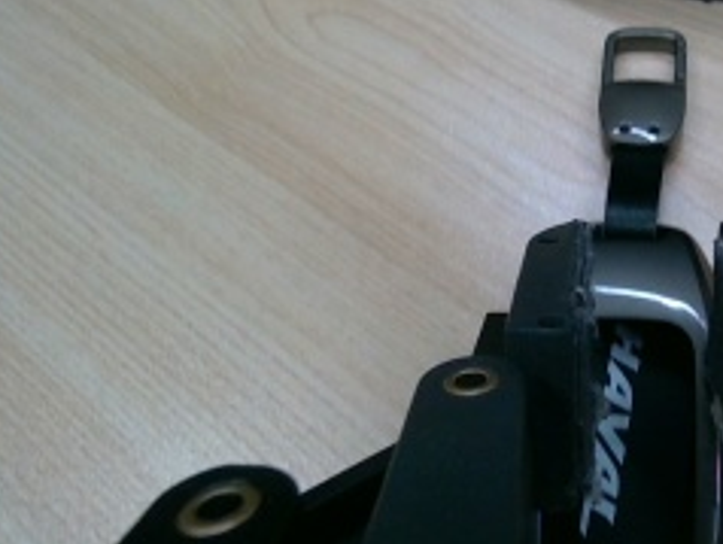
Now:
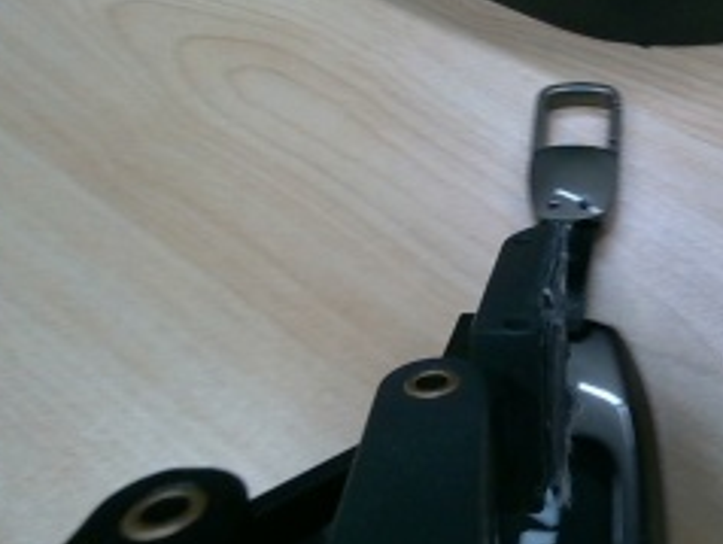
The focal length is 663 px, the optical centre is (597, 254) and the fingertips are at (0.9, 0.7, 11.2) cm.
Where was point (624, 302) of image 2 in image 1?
[692, 217]
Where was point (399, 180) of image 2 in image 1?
[472, 112]
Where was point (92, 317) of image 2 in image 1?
[179, 225]
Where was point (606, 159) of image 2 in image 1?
[671, 95]
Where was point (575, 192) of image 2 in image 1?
[641, 123]
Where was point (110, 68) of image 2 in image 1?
[198, 10]
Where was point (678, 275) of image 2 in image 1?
out of view
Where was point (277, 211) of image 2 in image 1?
[356, 136]
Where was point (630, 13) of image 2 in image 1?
out of view
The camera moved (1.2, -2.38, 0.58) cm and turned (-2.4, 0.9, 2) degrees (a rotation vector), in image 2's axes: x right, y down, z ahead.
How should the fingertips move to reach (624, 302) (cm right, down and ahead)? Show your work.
Same point in image 1: (692, 217)
Lens distortion: small
Corrected for the turn = (692, 217) rotated by (2.4, -0.9, -2) degrees = (680, 186)
Disparity in y = 186 - 302 = -116 px
Pixels from centre = 186 - 254 = -68 px
Depth = (focal length * move down - pixels from centre * move ahead) / disparity = (663 * (-2.38) - (-68) * 0.58) / (-116) = (-1577.94 - (-39.44)) / (-116) = -1538.5 / (-116) = 13.3 cm
Right of the camera = (x - centre x) * depth / focal length = (624 - 597) * 13.3 / 663 = 0.5 cm
Down from the camera = (y - centre y) * depth / focal length = (302 - 254) * 13.3 / 663 = 1.0 cm
From the fingertips = (right, down, depth) - fingertips = (0.5, 1.0, 13.3) - (0.9, 0.7, 11.2) = (-0.4, 0.3, 2.1) cm
Between the fingers? no
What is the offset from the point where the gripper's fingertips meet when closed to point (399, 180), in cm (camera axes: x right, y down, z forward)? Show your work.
Same point in image 1: (472, 112)
Lens distortion: small
Corrected for the turn = (472, 112) rotated by (2.4, -0.9, -2) degrees = (454, 87)
Disparity in y = 87 - 180 = -93 px
Pixels from centre = 87 - 254 = -167 px
Depth = (focal length * move down - pixels from centre * move ahead) / disparity = (663 * (-2.38) - (-167) * 0.58) / (-93) = (-1577.94 - (-96.86)) / (-93) = -1481.08 / (-93) = 15.9 cm
Right of the camera = (x - centre x) * depth / focal length = (399 - 597) * 15.9 / 663 = -4.7 cm
Down from the camera = (y - centre y) * depth / focal length = (180 - 254) * 15.9 / 663 = -1.8 cm
From the fingertips = (right, down, depth) - fingertips = (-4.7, -1.8, 15.9) - (0.9, 0.7, 11.2) = (-5.6, -2.5, 4.7) cm
Between the fingers? no
